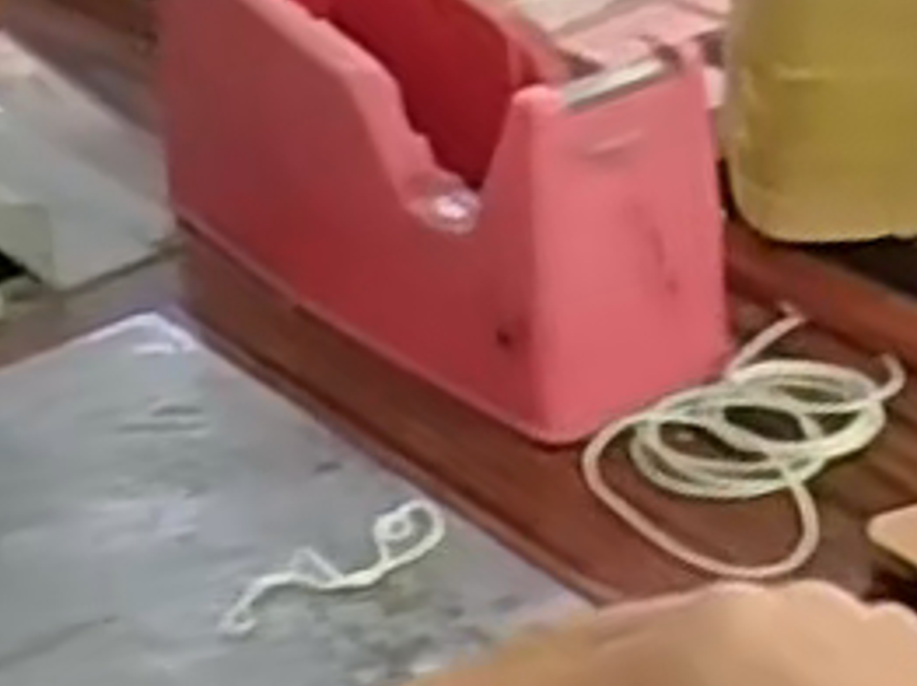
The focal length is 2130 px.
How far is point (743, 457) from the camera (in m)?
0.566
